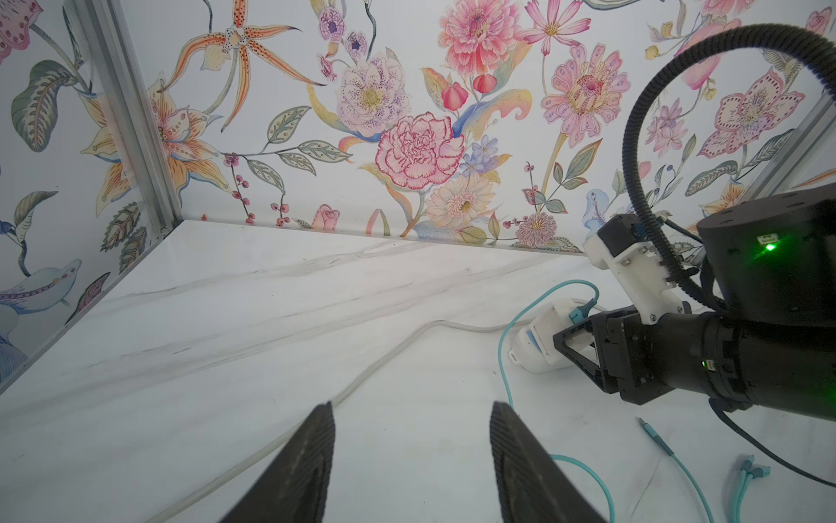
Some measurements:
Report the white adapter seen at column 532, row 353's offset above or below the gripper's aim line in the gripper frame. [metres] It's 0.173 metres down in the gripper's frame.
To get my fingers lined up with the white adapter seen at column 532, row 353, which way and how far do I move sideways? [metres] About 0.144 metres to the right.
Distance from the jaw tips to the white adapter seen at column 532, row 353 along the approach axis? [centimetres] I'd say 20.6 centimetres.
